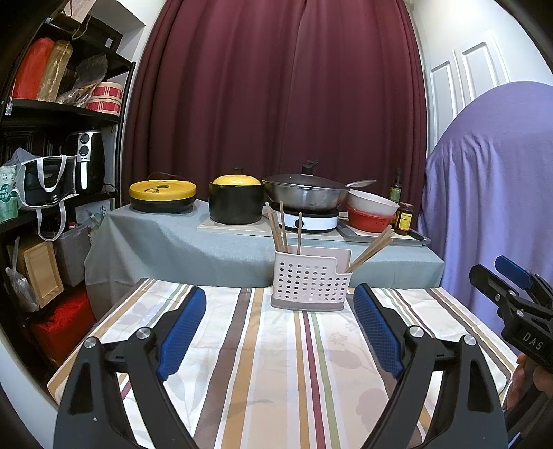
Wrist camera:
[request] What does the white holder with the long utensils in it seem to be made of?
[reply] It seems to be made of plastic.
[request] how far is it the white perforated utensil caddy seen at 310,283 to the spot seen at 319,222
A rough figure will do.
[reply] ~11 inches
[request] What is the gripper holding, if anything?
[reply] The gripper isn't holding anything.
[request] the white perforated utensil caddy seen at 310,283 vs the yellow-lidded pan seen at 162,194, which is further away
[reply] I think the yellow-lidded pan.
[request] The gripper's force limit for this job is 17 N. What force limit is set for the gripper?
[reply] 17 N
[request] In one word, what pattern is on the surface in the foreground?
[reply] Stripes
